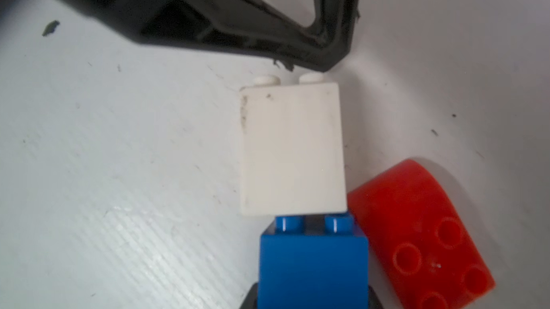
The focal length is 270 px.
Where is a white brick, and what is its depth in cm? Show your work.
Position in the image: (291, 148)
Endpoints: (288, 85), (294, 214)
Size in pixels = sqrt((294 - 288)^2 + (214 - 85)^2) = 129 px
Actual size ≈ 4.1 cm
Depth = focal length * actual size / size in pixels = 270 * 4.1 / 129 = 8.6 cm
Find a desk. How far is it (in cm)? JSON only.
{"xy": [90, 197], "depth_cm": 11.0}
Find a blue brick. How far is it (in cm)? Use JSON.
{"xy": [313, 271], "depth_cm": 8.1}
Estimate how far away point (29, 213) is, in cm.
10.9
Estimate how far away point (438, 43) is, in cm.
12.0
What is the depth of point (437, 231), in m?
0.09
